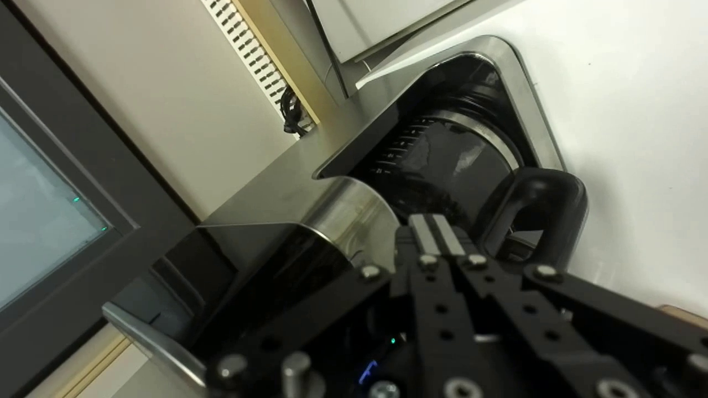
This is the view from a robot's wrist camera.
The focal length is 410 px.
Query: How far back from the lens is the spot at pixel (x=107, y=315) (cm)? A rough figure will do.
Result: 28 centimeters
Query: How far does the spot at pixel (x=161, y=68) lie from the point of view of this shot (cm)? A rough figure will do.
Result: 52 centimeters
Query: Report the depth value at the spot at pixel (x=415, y=73). (in cm) A rough figure will do.
Result: 39 centimeters
Query: From where this photo was taken, how far away is the spot at pixel (x=543, y=354) (cm)? A rough figure will do.
Result: 8 centimeters
Query: depth from camera for the spot at pixel (x=16, y=343)
(in cm) A rough figure will do.
Result: 39 centimeters
Query: Quick sanity check: the spot at pixel (x=93, y=202) more than 30 centimeters out from the camera? (yes/no)
Result: Yes
Query: Need depth of the spot at pixel (x=294, y=328) from the camera. (in cm) A rough figure will do.
Result: 10 centimeters
Query: How far is the spot at pixel (x=93, y=202) away from the spot at pixel (x=107, y=315) (cm)? A rough figure will do.
Result: 22 centimeters
